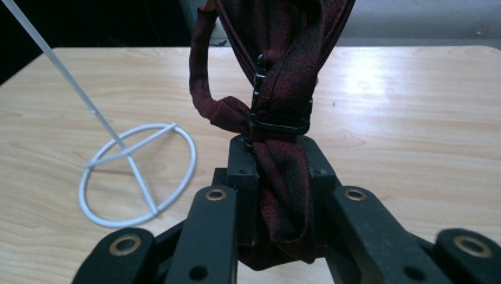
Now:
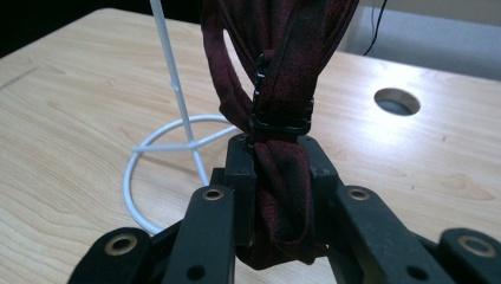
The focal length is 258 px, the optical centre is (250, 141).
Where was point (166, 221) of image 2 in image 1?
[115, 216]
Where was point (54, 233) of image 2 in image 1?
[28, 244]
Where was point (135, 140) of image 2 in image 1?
[87, 158]
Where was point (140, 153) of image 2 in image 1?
[91, 168]
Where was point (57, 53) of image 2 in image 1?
[13, 99]
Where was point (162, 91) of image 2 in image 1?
[107, 113]
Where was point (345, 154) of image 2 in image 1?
hidden
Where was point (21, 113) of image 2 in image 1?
out of view
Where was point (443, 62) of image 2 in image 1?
[396, 26]
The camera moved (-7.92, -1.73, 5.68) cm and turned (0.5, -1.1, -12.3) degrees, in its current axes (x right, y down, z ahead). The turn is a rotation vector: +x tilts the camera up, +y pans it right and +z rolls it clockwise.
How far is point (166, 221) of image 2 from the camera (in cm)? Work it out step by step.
In image 1: (115, 216)
Lens distortion: small
Without the rotation = (115, 216) rotated by (-0.5, 1.1, 12.3) degrees = (108, 188)
Shift in x = 108 − 166 = -58 px
Pixels from centre = 108 − 250 = -142 px
Depth = (focal length × move right − pixels from centre × move ahead) ÷ shift = (258 × (-7.92) − (-142) × 5.68) ÷ (-58) = (-2043.36 − (-806.56)) ÷ (-58) = -1236.8 ÷ (-58) = 21.3 cm
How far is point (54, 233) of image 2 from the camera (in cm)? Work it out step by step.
In image 1: (28, 244)
Lens distortion: small
Without the rotation = (28, 244) rotated by (-0.5, 1.1, 12.3) degrees = (19, 196)
Shift in y = 196 − 233 = -37 px
Pixels from centre = 196 − 141 = 55 px
Depth = (focal length × move down − pixels from centre × move ahead) ÷ shift = (258 × (-1.73) − 55 × 5.68) ÷ (-37) = (-446.34 − 312.4) ÷ (-37) = -758.74 ÷ (-37) = 20.5 cm
